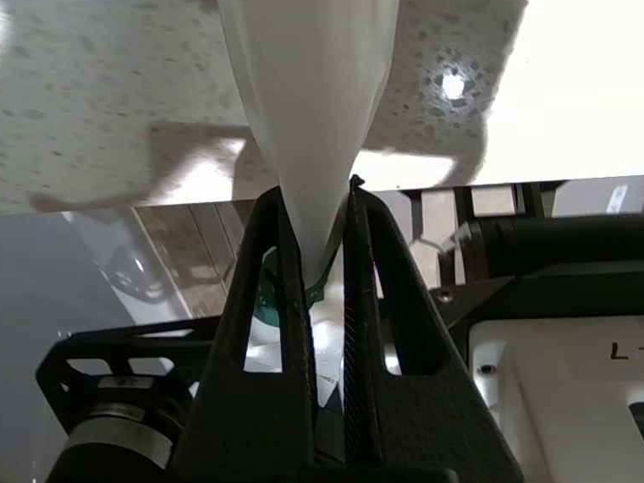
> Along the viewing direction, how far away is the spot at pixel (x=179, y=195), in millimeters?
The depth is 199 millimeters.
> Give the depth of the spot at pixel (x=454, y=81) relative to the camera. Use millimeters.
Somewhere near 155 millimeters.
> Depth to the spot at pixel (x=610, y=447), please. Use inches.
The camera is 10.7 inches from the spot at pixel (x=610, y=447).
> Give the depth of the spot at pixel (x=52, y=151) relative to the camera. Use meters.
0.188 meters.
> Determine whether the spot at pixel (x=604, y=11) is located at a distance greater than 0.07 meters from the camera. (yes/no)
Yes.
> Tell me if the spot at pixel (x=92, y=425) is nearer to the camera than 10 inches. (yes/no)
No.
